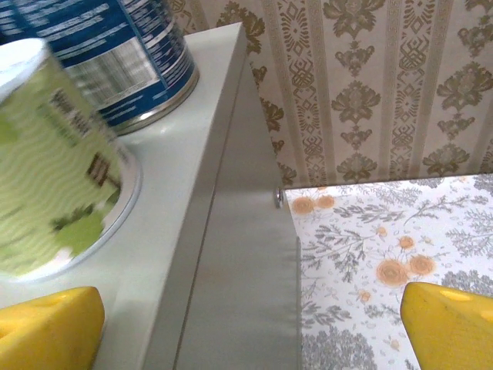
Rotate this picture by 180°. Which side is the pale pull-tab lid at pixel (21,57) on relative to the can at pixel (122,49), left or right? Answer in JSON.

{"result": "right"}

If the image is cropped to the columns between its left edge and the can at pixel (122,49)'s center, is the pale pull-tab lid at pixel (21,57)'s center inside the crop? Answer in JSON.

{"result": "yes"}

